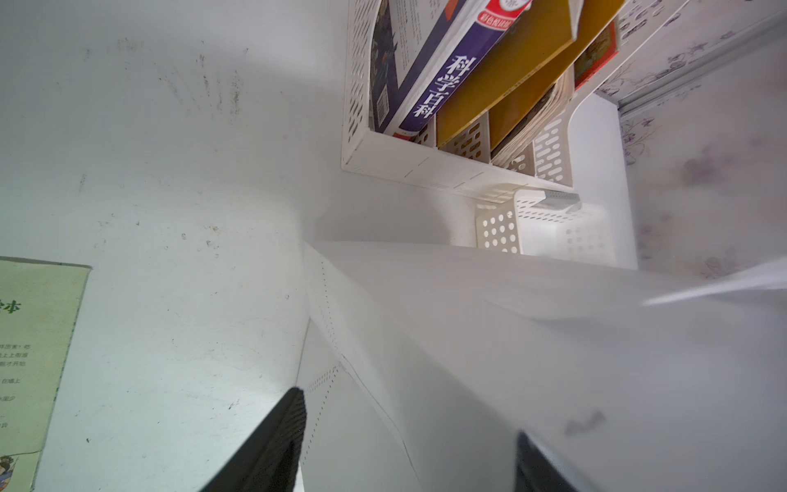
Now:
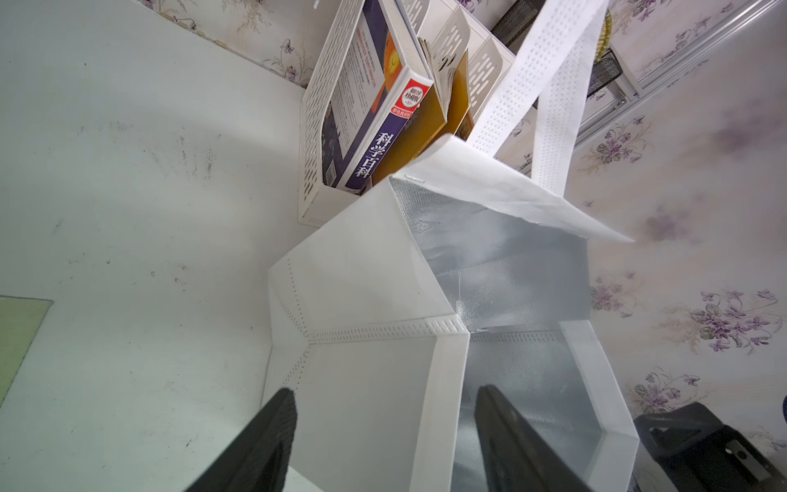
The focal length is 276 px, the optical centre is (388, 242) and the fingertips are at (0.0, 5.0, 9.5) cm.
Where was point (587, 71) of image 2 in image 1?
out of view
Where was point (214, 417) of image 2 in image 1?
[253, 385]
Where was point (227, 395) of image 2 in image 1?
[264, 364]
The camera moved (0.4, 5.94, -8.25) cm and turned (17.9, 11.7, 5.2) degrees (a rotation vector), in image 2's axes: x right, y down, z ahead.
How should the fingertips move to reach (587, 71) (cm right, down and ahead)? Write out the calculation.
In image 1: out of view, so can't triangulate
Depth ≈ 15.8 cm
Right of the camera ≈ 11.4 cm
Down from the camera ≈ -9.2 cm
From the fingertips = (right, down, depth) − fingertips = (11.4, -9.2, 15.8) − (0.0, 5.0, 9.5) = (11.4, -14.2, 6.3) cm
Would the fingertips close on that exact spot? no
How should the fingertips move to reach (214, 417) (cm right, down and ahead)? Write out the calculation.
In image 1: (253, 385)
Lens distortion: small
With the camera's turn undone = (253, 385) rotated by (-17.9, -11.7, -5.2) degrees = (142, 583)
Disparity in y = 583 − 417 = 166 px
Pixels from centre = 583 − 242 = 341 px
Depth = (focal length × move down − pixels from centre × move ahead) / disparity = (276 × 5.94 − 341 × (-8.25)) / 166 = (1639.44 − (-2813.25)) / 166 = 4452.69 / 166 = 26.8 cm
Right of the camera ≈ -16.9 cm
Down from the camera ≈ 15.9 cm
From the fingertips = (right, down, depth) − fingertips = (-16.9, 15.9, 26.8) − (0.0, 5.0, 9.5) = (-16.9, 10.9, 17.3) cm
Would the fingertips close on that exact spot? no
